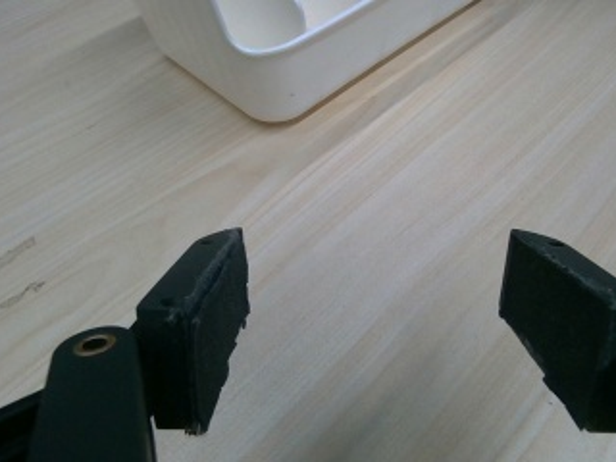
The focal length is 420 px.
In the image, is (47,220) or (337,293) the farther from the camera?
(47,220)

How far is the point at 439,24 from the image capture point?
27.5cm

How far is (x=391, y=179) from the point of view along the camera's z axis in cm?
20.5

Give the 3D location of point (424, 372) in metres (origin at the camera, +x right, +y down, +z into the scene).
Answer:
(0.043, 0.052, 0.151)

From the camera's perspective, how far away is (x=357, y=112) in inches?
9.25

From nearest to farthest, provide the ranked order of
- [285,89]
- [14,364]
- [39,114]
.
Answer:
1. [14,364]
2. [285,89]
3. [39,114]

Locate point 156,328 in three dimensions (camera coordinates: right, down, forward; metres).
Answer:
(-0.024, 0.015, 0.068)

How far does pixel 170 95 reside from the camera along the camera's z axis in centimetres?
26.2

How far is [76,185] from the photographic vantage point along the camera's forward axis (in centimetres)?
22.7

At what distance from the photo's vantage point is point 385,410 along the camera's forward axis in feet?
0.479

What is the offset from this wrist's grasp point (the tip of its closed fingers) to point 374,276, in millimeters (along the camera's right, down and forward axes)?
(10, 12, 64)

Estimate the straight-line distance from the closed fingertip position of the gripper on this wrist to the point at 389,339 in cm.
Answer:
6.1

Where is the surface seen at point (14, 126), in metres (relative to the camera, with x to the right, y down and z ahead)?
(-0.174, -0.062, 0.261)

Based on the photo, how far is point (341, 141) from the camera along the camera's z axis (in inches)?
8.79

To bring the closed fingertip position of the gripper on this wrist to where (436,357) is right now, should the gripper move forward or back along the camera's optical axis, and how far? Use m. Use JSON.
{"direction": "forward", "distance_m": 0.042}

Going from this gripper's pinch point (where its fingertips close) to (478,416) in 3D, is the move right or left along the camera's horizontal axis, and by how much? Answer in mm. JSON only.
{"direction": "right", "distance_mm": 41}

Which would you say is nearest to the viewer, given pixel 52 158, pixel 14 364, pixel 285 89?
pixel 14 364

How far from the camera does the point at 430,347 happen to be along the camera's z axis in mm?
156

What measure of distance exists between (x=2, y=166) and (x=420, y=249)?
0.751ft

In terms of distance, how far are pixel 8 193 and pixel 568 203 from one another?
0.281 metres

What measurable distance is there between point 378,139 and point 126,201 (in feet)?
0.436

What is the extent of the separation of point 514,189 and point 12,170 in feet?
0.866

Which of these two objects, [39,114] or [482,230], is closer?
[482,230]

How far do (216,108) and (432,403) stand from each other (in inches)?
7.67

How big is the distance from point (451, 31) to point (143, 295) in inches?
9.66

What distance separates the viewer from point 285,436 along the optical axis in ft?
0.478

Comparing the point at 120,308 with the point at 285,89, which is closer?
the point at 120,308
